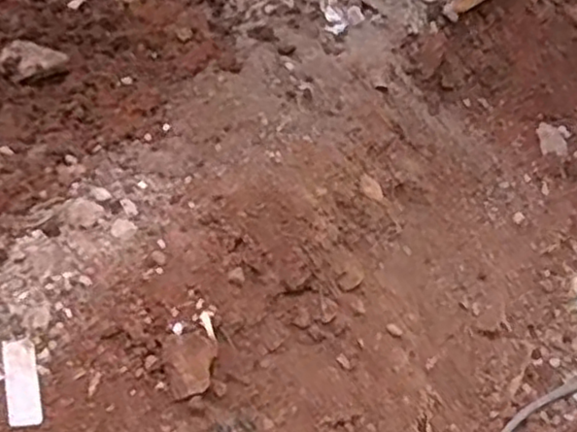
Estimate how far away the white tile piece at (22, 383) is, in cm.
107.8
